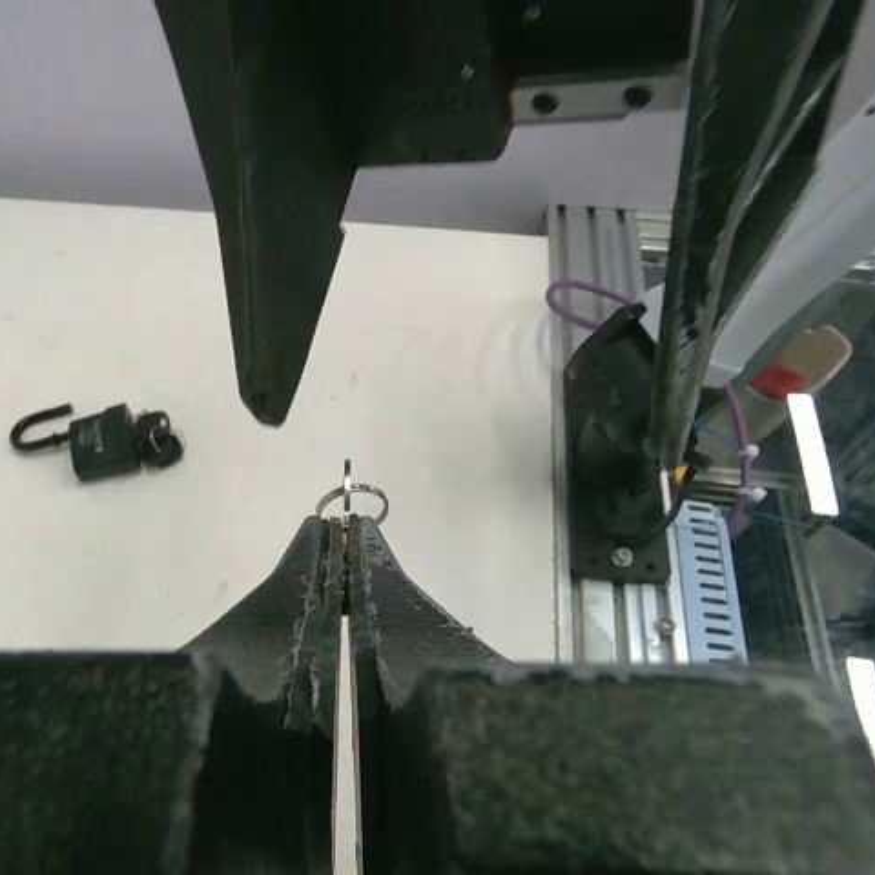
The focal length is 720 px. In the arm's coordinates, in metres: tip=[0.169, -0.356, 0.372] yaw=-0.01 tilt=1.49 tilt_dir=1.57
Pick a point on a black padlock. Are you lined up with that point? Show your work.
Black padlock: at (112, 445)
Spot straight below the gripper: (366, 802)
Gap right in the picture ≈ -0.196 m
Gap up in the picture ≈ 0.243 m
Picture right, in the arm's axes = (cos(yaw), sin(yaw)) = (cos(-0.01), sin(-0.01)) = (1.000, -0.010)
Picture up, in the arm's axes = (-sin(yaw), cos(yaw)) = (0.010, 1.000)
Move = gap right * picture right + gap up * picture up = -0.196 * (1.000, -0.010) + 0.243 * (0.010, 1.000) = (-0.194, 0.245) m
Goal = tip + move = (0.169, -0.356) + (-0.194, 0.245) = (-0.025, -0.111) m
Distance to move = sqrt((-0.194)^2 + 0.245^2) = 0.313 m
Lined up (within 0.02 m)? 0.313 >= 0.02, so no
